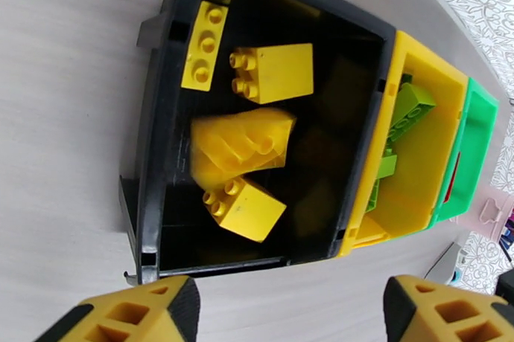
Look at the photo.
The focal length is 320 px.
If the image were rotated a full 360 degrees, which side would the yellow bin at (407, 198) be on, right or left?
Answer: Right.
From which side should air be blown at the yellow bin at (407, 198) to move it toward the photo's middle, right or left?
Answer: Right.
